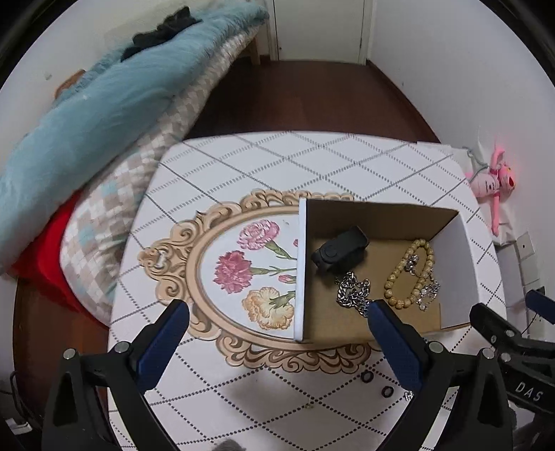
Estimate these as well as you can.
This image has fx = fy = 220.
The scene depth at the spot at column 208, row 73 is 566 millimetres.
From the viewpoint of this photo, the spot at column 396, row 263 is 218 millimetres away.
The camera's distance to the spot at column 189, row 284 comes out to 223 millimetres.
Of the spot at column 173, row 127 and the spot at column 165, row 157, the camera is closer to the spot at column 165, row 157.
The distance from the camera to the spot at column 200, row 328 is 199 millimetres.
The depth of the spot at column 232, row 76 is 1471 millimetres.
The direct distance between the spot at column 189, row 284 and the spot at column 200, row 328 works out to 52 millimetres.
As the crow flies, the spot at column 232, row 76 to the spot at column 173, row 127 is 1485 millimetres.
